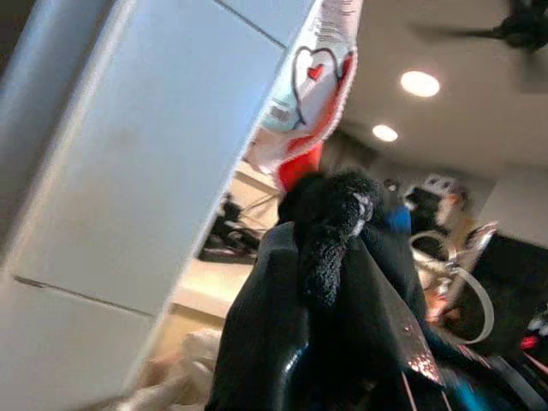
Is point (62, 117) at a shallower depth than point (149, 152)?
Yes.

How far are point (4, 134) and point (110, 174) from each other in millimetres? Just the number.
68

Distance of point (4, 134) from the lens in millimetres? Just the number.
224

